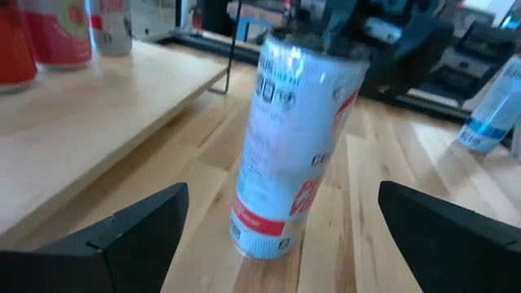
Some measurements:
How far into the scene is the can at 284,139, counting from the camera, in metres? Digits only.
0.142

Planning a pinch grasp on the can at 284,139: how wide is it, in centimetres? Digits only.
5.3

